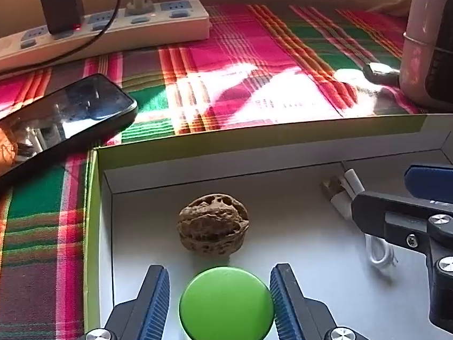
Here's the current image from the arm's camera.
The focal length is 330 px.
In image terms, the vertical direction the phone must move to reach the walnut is down.
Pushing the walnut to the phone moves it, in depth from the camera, farther
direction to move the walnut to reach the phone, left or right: left
